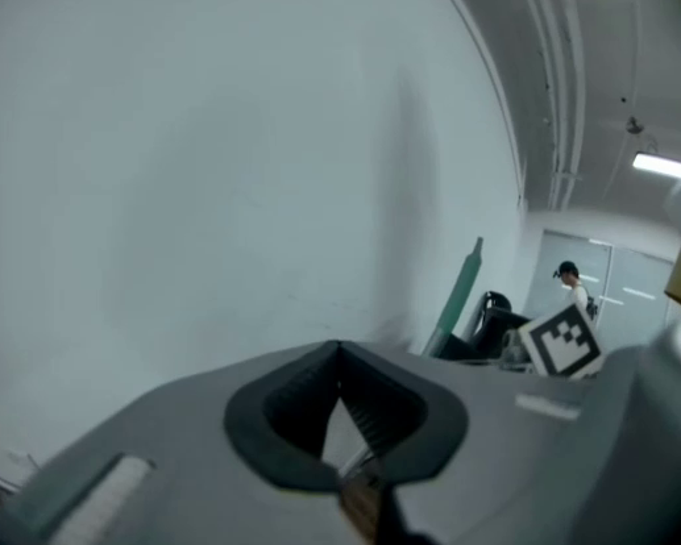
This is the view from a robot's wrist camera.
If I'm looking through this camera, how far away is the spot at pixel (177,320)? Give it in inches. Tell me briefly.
About 10.2 in from the camera.
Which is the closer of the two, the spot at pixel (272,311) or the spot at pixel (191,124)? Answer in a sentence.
The closer one is the spot at pixel (191,124).
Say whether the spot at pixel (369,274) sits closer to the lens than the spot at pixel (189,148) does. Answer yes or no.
No.
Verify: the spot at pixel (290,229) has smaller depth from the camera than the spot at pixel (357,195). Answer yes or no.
Yes.
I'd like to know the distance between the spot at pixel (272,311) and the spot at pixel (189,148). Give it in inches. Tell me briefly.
About 12.0 in apart.
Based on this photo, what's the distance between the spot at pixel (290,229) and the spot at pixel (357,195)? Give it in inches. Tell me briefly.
Roughly 6.7 in.
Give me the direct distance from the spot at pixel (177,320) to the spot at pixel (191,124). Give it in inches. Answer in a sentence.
That's roughly 11.7 in.
